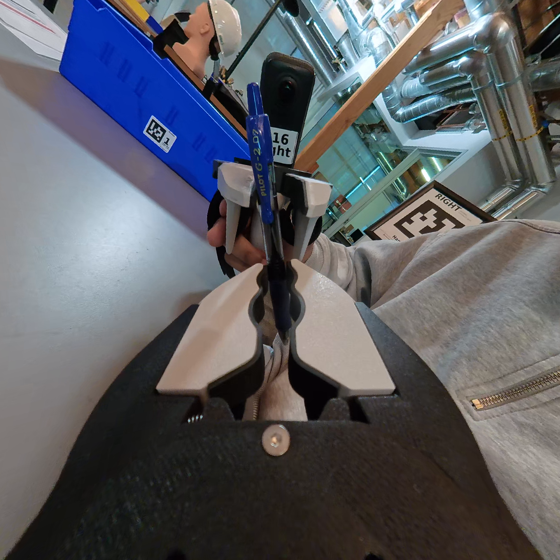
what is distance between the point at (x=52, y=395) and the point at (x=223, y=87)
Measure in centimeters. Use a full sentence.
Measured in 3D, the distance from the point at (x=52, y=395) to the point at (x=223, y=87) is 176.9 centimeters.

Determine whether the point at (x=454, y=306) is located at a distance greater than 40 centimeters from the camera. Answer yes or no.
no

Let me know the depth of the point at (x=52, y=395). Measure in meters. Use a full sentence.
From the lens, the point at (x=52, y=395) is about 0.104 meters away.

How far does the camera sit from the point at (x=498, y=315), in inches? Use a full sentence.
The point at (x=498, y=315) has a depth from the camera of 8.6 inches.

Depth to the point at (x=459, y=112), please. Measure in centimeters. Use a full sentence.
From the lens, the point at (x=459, y=112) is about 302.5 centimeters away.

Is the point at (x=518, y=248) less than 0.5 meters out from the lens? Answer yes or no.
yes

